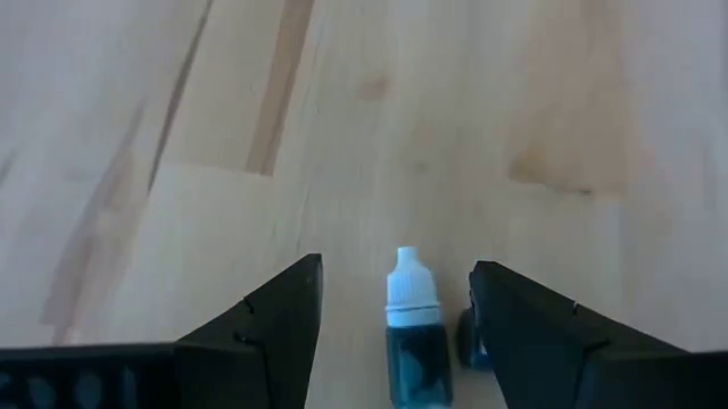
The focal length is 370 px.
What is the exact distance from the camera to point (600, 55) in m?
0.182

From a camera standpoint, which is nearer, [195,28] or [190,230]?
[190,230]

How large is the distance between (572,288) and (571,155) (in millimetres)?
59

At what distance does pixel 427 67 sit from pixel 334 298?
0.372 feet

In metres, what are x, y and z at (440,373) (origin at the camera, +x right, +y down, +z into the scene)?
(0.022, 0.049, 0.108)

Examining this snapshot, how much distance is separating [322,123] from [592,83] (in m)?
0.131

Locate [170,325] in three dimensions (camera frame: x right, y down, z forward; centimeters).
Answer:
(-7.1, 4.2, 13.1)

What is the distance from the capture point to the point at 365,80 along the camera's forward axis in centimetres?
16.9

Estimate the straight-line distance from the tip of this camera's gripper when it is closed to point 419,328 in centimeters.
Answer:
1.8

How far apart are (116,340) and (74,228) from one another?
47mm

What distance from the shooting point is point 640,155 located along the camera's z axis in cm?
16.5

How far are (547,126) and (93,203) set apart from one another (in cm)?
19.4

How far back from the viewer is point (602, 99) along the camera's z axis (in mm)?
173

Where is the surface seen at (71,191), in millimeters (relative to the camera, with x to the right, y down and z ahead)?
(-117, -7, 144)

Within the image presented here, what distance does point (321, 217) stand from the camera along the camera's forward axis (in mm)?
147

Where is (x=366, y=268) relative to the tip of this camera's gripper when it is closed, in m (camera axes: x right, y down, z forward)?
(-0.010, 0.004, 0.033)

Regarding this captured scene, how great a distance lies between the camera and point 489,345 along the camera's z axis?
0.094 metres

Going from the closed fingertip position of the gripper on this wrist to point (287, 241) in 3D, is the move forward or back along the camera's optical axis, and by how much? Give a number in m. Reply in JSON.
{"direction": "forward", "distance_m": 0.034}

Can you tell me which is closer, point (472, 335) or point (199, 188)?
point (472, 335)

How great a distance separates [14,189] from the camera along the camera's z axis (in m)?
0.143

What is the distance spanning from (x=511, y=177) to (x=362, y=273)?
0.249 feet

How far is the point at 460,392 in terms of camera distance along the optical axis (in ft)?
0.419

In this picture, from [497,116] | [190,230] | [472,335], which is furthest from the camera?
[497,116]

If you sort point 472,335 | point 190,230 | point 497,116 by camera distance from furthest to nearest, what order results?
point 497,116, point 190,230, point 472,335

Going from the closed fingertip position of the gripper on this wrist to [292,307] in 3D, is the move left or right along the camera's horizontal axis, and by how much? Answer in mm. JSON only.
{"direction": "left", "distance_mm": 25}

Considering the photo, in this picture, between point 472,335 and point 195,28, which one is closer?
point 472,335

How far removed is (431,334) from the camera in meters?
0.110
